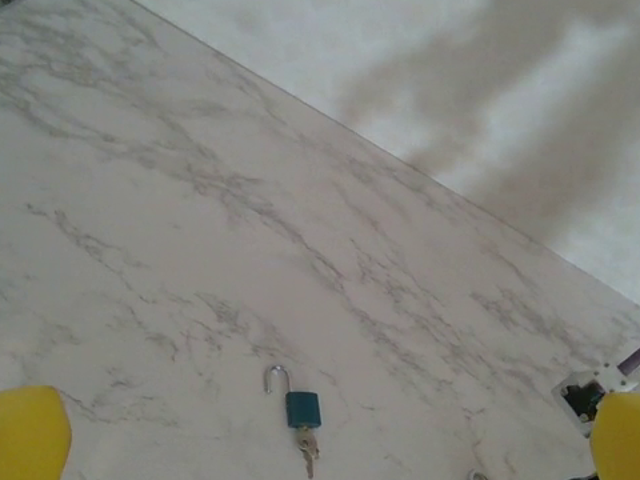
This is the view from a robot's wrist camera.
pixel 419,67 behind pixel 232,360 (depth) (inches):
8.1
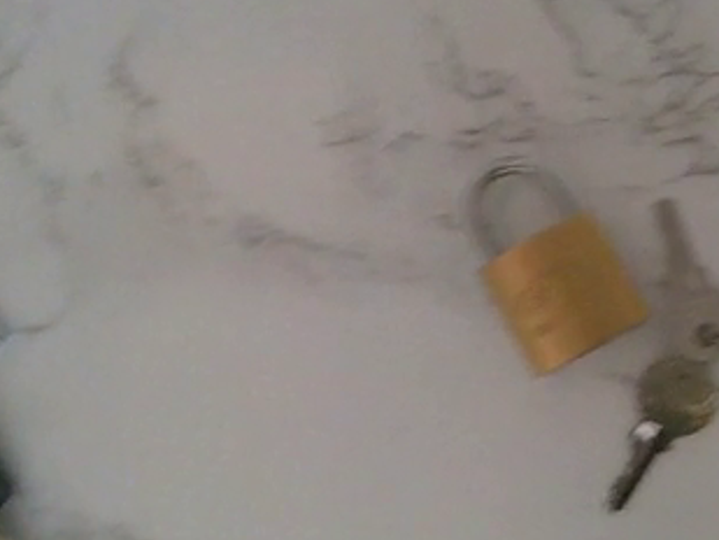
pixel 396,70 behind the brass padlock located at 559,296 (depth) (inches):
1.1
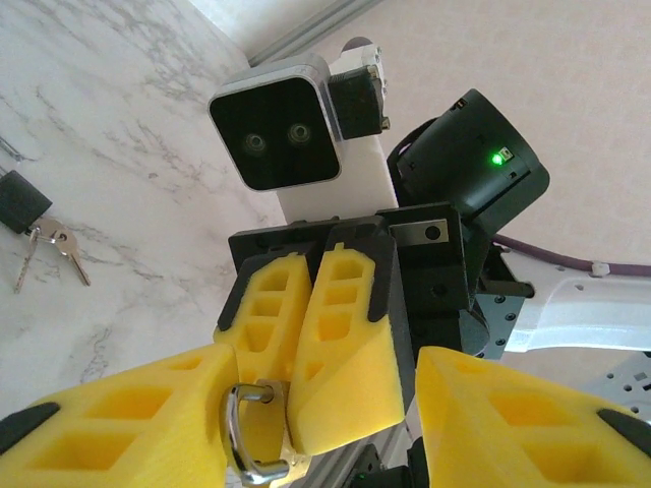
pixel 174,206 behind the small dark padlock located at 18,198 (depth) (inches):
6.1
